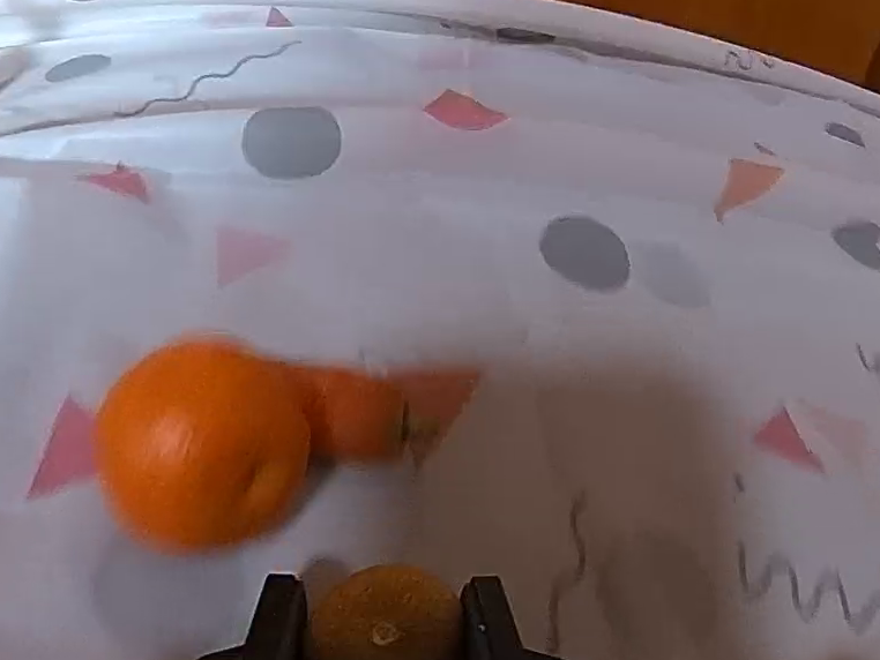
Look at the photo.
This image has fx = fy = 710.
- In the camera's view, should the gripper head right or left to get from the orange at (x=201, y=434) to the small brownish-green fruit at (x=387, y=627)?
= right
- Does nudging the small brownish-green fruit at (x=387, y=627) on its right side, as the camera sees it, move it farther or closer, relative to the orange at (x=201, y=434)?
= closer
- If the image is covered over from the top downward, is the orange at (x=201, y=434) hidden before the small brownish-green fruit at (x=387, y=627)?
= yes
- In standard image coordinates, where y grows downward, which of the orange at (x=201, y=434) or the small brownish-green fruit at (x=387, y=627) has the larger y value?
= the small brownish-green fruit
